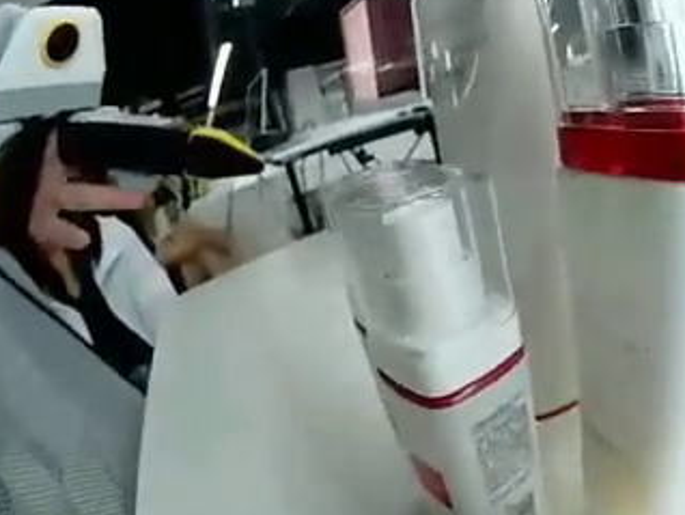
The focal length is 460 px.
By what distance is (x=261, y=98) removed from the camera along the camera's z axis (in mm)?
1461

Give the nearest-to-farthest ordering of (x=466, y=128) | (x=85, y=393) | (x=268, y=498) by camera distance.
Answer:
(x=466, y=128) < (x=268, y=498) < (x=85, y=393)

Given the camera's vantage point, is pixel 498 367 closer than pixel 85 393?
Yes

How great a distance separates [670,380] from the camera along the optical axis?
0.214ft

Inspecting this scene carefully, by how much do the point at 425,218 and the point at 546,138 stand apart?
0.149 feet

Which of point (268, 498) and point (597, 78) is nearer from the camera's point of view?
point (597, 78)

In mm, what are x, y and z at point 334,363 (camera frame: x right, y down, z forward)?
(-6, 66, 279)

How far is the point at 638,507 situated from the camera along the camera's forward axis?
0.264 ft

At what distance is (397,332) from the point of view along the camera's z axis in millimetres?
89

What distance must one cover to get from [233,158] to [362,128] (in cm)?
44.6

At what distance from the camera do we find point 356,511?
0.160m

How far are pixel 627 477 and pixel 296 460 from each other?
158 millimetres

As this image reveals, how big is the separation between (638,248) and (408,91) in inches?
27.15

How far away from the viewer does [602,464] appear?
0.091m

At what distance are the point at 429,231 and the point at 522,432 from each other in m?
0.053

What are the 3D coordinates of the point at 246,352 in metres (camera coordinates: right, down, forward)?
(-0.076, 0.070, 0.340)

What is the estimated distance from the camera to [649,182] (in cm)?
5.9

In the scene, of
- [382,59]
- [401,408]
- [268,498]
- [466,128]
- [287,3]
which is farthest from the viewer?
[287,3]

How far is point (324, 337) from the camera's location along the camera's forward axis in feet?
1.052

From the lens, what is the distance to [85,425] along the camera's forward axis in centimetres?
26.7

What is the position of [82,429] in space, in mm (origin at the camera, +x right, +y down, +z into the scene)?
(-189, 106, 263)

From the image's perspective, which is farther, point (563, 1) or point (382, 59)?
point (382, 59)
